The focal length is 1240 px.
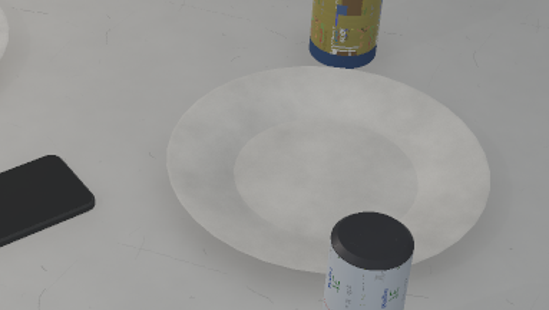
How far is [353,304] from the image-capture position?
0.795m

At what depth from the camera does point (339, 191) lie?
1.019m

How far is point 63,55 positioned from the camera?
1154 mm

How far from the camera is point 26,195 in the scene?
0.986 m

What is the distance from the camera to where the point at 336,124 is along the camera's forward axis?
1089mm

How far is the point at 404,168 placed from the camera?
41.22 inches

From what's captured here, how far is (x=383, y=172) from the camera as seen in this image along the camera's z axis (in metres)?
1.041

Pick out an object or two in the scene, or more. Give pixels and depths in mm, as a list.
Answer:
- can (363, 304): 792 mm
- plate (324, 162): 1047 mm

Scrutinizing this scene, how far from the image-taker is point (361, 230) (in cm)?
79.3
